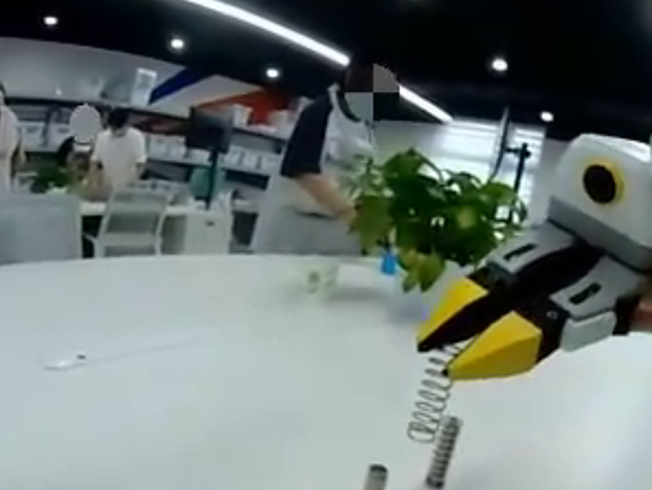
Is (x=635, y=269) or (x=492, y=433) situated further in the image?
(x=492, y=433)

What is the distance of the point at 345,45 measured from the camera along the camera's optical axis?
15.498ft

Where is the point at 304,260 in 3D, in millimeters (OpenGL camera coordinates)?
(-70, -48, -1483)

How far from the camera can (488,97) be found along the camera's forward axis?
4875 mm

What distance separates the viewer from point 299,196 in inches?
63.17

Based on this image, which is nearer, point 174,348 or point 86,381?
point 86,381

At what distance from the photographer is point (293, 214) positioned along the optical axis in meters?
1.626

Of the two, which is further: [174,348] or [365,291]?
[365,291]

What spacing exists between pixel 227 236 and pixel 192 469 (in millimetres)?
3426

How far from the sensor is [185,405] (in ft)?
1.267

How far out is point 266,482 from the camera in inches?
11.39

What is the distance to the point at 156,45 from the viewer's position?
470.6 centimetres

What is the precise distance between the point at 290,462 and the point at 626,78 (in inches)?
174.37

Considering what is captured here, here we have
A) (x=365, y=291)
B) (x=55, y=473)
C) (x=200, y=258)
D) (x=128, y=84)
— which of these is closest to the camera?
(x=55, y=473)

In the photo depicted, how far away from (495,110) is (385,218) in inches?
186.56

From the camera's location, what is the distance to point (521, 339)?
0.199m

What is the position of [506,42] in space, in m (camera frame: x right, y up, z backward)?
(1.521, 1.964, -3.797)

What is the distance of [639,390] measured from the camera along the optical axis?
0.673 m

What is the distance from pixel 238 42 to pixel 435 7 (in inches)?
99.07

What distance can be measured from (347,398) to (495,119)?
17.486 feet

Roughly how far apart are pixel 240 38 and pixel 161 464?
566.3 centimetres

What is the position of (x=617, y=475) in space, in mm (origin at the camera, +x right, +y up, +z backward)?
(288, -214, -348)

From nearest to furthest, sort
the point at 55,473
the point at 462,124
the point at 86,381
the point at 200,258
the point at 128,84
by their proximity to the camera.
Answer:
the point at 55,473 < the point at 86,381 < the point at 200,258 < the point at 128,84 < the point at 462,124
